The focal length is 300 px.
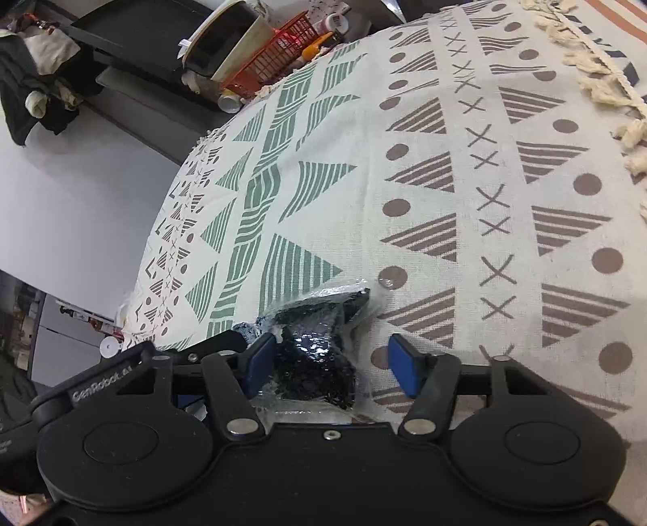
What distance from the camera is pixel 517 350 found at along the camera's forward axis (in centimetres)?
11.5

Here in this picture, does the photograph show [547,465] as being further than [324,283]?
No

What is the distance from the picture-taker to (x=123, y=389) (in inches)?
2.55

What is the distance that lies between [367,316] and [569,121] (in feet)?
0.59

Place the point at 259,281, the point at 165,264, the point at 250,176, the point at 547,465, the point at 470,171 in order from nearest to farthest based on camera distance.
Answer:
the point at 547,465
the point at 470,171
the point at 259,281
the point at 250,176
the point at 165,264

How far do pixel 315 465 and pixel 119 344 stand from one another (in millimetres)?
1619

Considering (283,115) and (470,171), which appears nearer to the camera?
(470,171)

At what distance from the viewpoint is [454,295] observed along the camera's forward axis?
0.475ft

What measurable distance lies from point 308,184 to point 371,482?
0.24 meters

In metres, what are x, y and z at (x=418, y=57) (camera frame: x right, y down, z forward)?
(0.081, -0.195, 0.224)

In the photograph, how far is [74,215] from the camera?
102.1 centimetres

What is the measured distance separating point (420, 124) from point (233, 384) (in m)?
0.20

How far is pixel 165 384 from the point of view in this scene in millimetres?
68

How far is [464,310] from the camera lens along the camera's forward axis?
139mm

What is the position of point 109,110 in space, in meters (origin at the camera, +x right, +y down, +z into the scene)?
(-1.129, -0.795, 1.067)

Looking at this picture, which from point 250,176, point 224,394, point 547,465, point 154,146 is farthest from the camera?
point 154,146

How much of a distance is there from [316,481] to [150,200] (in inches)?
65.60

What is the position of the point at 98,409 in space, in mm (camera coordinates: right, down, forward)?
(-55, 34, 49)

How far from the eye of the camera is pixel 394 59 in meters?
0.24

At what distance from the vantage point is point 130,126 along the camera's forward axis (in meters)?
1.19

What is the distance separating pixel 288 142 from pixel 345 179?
0.13m

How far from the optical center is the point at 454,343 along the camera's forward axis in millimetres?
135

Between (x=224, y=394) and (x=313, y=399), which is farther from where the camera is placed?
(x=313, y=399)
